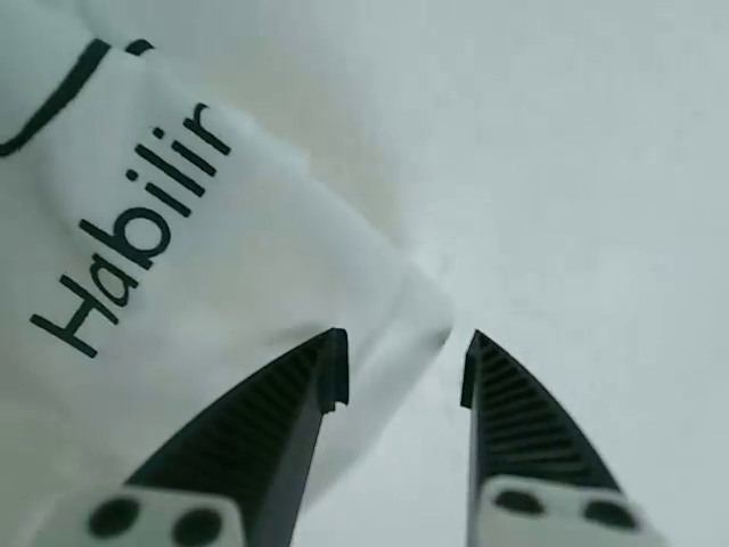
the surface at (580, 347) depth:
16.9 cm.
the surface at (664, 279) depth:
16.1 cm.
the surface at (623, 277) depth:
16.1 cm.
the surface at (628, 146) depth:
14.8 cm.
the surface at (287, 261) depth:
14.8 cm.
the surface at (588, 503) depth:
7.6 cm.
